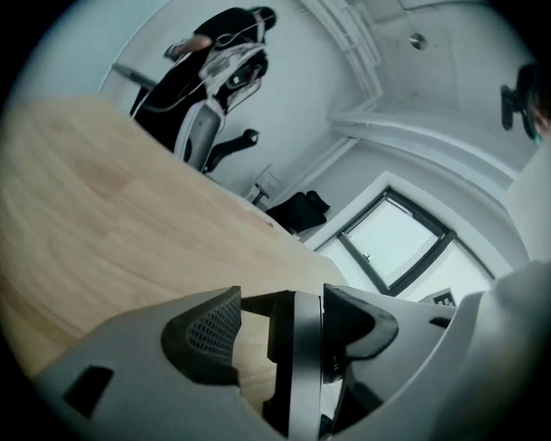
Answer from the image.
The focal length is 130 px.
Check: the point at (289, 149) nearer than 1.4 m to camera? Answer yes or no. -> No
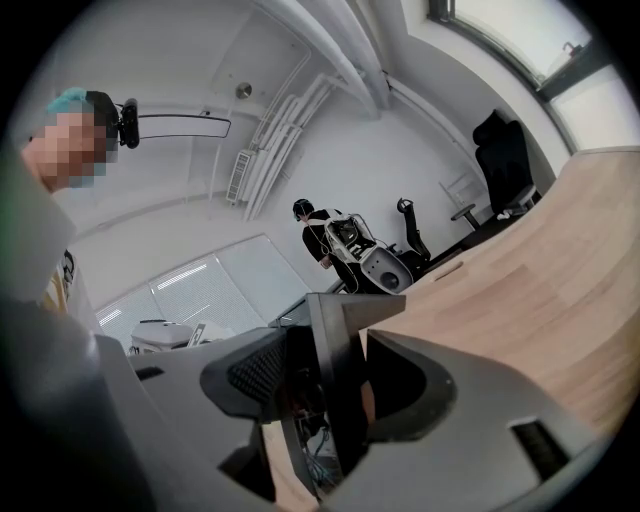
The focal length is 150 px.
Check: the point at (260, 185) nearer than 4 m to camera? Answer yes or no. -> Yes
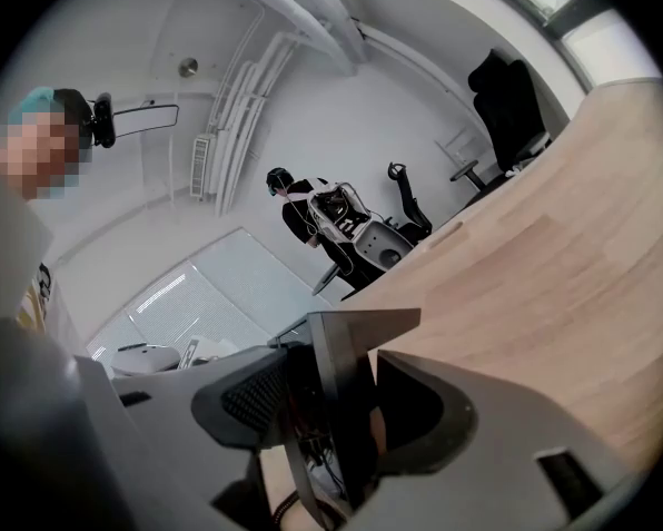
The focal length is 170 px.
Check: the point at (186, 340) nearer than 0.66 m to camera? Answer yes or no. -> No
